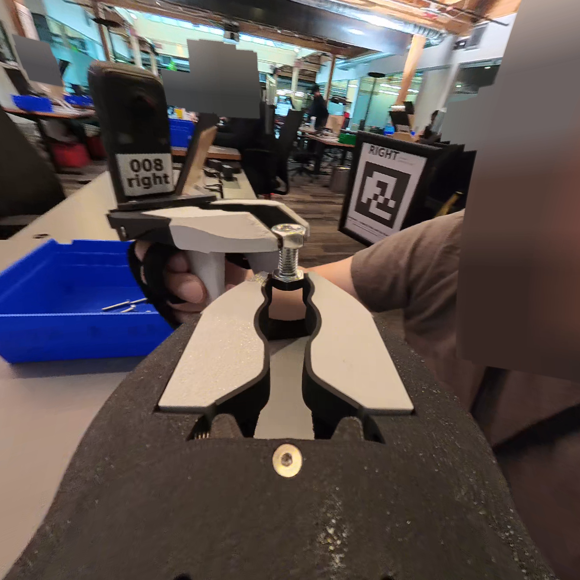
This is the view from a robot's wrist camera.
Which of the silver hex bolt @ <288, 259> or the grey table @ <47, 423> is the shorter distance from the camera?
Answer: I'd say the silver hex bolt.
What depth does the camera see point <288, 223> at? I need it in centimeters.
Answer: Close to 12.7 cm.
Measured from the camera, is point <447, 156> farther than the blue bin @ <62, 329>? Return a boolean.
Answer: true
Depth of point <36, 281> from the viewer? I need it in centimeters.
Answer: Roughly 40.4 cm from the viewpoint.
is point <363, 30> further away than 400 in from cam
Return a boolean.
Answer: false
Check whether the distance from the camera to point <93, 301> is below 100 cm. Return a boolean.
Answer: true
